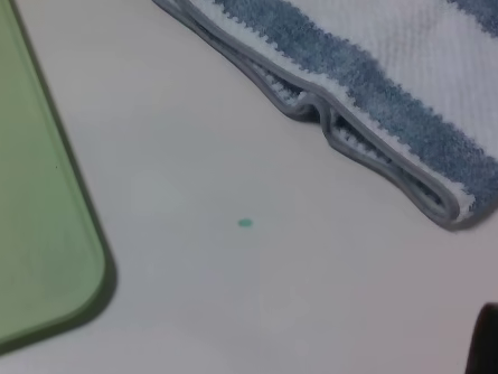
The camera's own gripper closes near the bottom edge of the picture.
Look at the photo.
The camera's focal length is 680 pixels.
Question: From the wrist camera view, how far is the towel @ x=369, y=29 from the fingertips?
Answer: 39.3 centimetres, roughly.

